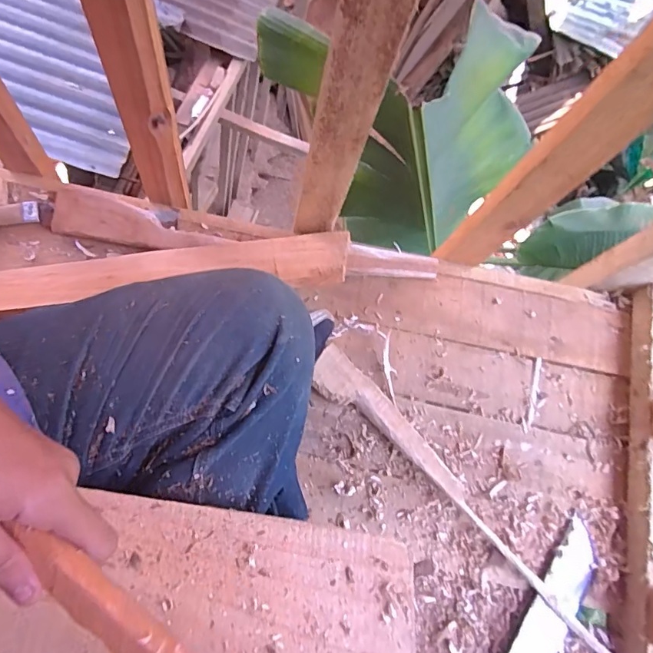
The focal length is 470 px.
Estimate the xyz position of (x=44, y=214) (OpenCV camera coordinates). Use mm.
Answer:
(-378, -149, 578)

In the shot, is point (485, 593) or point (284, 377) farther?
point (485, 593)

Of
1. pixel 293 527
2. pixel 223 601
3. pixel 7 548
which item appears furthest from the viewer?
pixel 293 527

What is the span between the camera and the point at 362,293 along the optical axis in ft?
2.04

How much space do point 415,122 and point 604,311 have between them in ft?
1.19

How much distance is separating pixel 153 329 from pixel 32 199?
39.5cm

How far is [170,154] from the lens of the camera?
520 millimetres

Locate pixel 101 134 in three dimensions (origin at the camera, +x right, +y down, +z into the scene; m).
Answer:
(-0.753, -0.638, 1.455)

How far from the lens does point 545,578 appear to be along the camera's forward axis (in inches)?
21.61

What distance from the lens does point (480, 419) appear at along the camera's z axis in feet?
1.95

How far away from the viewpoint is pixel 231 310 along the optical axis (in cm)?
35.7

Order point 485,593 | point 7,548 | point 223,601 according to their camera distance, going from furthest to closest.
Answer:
1. point 485,593
2. point 223,601
3. point 7,548

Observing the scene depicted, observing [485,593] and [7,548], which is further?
[485,593]

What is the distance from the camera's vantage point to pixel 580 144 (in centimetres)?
41.2

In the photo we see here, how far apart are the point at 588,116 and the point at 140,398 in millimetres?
410

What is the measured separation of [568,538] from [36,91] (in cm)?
183.6

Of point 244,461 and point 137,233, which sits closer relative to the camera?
point 244,461

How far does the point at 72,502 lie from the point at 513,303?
56.3 cm

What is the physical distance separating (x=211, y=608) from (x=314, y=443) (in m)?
0.25

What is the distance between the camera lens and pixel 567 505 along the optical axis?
582mm

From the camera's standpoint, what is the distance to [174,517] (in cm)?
34.8

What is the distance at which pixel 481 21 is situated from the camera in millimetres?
755

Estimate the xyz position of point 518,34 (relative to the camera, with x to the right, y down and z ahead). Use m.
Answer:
(0.314, -0.488, 0.809)
